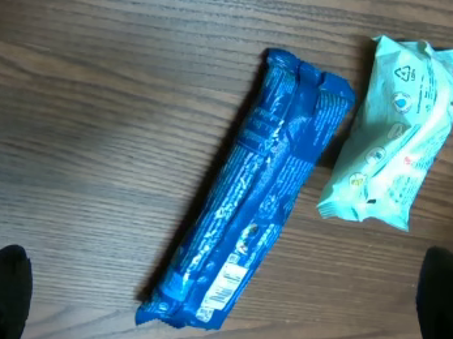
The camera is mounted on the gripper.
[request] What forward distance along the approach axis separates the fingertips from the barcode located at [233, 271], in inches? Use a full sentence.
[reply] Depth-wise, along the approach, the barcode located at [233, 271] lies in front of the fingers by 5.1 inches.
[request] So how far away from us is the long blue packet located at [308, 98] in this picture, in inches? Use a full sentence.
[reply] In camera coordinates, the long blue packet located at [308, 98] has a depth of 9.8 inches.
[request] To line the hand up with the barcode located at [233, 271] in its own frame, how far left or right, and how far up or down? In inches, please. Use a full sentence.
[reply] The in-plane displacement from the gripper axis to the barcode located at [233, 271] amounts to 0.4 inches right and 5.2 inches down.
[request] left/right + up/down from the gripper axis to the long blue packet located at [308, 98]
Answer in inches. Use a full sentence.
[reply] The sideways and vertical offset from the gripper's axis to the long blue packet located at [308, 98] is 2.1 inches right and 1.0 inches down.
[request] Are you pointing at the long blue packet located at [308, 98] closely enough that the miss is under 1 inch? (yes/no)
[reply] no
